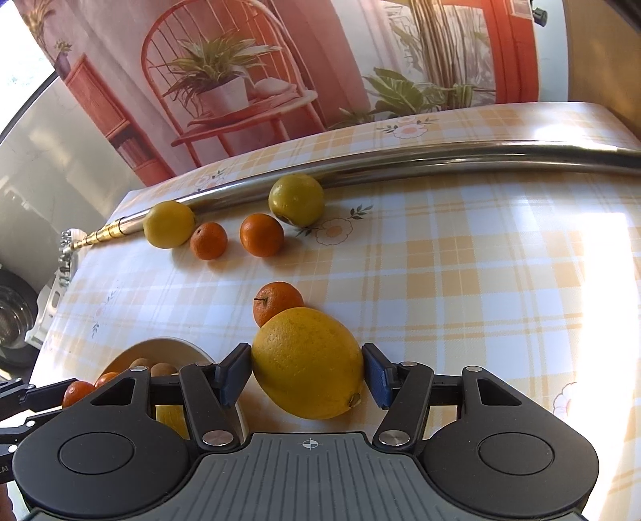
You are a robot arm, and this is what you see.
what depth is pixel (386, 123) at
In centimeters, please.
32
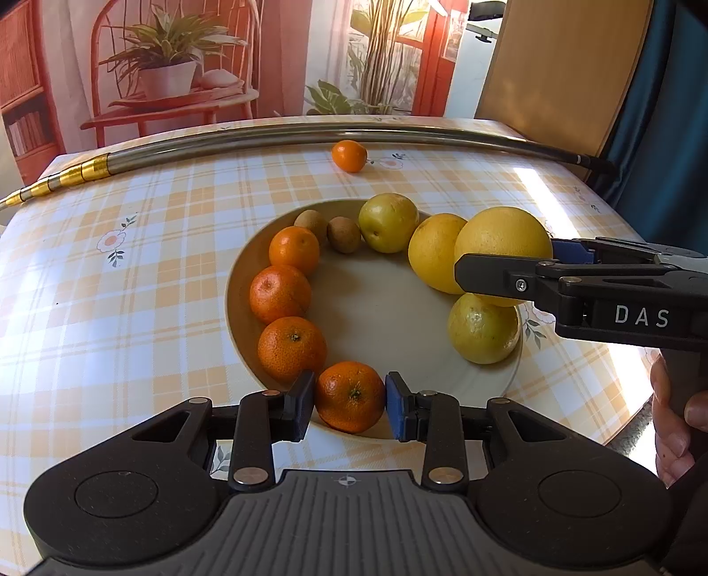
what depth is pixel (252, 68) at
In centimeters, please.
61
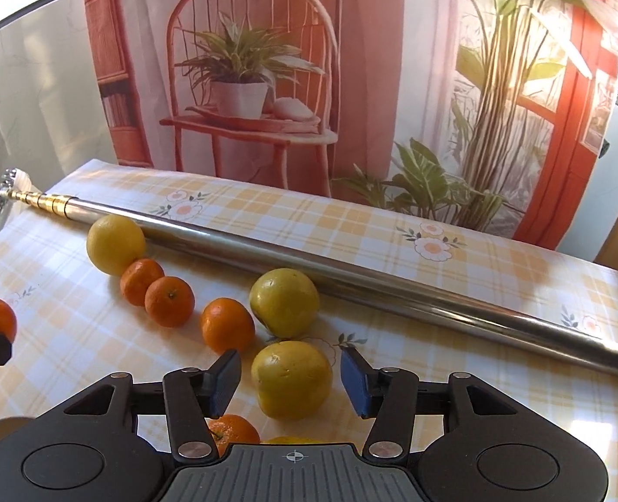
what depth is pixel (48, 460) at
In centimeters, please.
4
